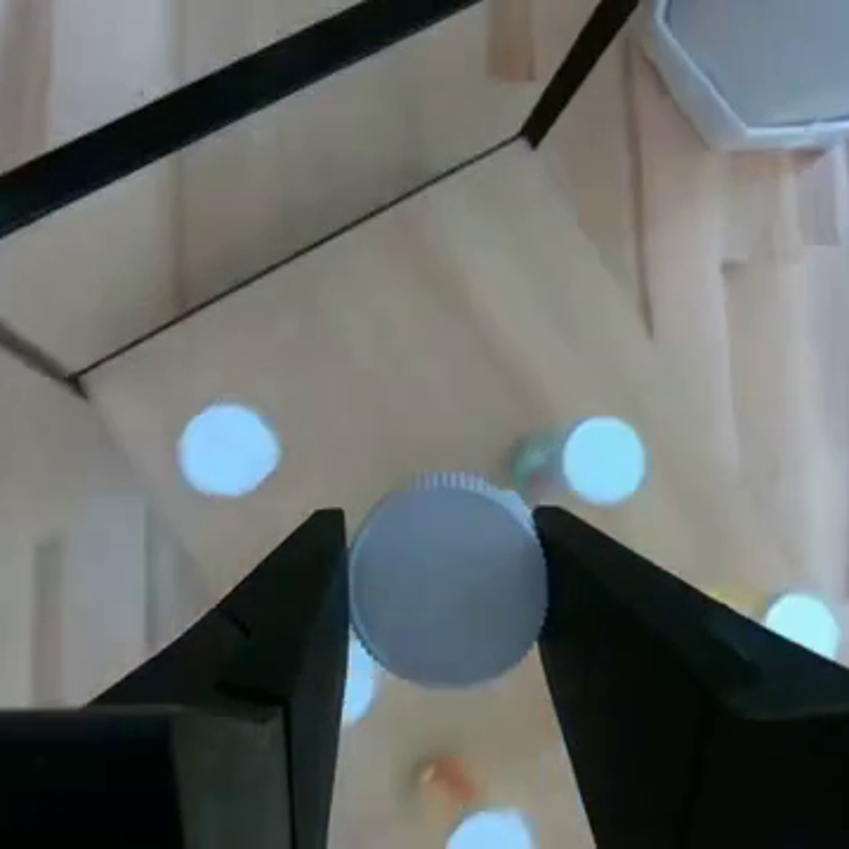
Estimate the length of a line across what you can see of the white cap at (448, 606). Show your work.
Real span ≈ 2.6 cm
Endpoints: (448, 472), (448, 687)
Span in pixels = 687 - 472 = 215 px
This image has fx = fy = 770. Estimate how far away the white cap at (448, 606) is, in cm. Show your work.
Distance from the camera = focal length · real span / span in pixels = 770 · 2.6 / 215 = 9.3 cm
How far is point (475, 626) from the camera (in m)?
0.093
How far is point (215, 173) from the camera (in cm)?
33.1
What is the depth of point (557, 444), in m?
0.239
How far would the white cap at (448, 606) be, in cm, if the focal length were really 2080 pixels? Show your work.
Distance from the camera = focal length · real span / span in pixels = 2080 · 2.6 / 215 = 25.2 cm
